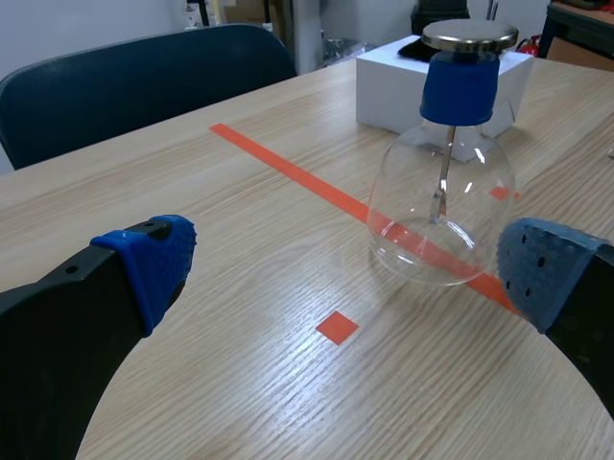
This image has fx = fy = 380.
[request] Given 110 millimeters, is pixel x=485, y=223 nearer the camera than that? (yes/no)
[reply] No
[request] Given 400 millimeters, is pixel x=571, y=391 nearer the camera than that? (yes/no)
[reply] Yes
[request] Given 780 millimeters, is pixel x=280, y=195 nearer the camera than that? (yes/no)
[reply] Yes
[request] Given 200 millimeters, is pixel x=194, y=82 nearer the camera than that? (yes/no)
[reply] No
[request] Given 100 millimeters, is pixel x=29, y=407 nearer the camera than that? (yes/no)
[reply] Yes
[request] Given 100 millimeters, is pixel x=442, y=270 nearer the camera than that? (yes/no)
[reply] No
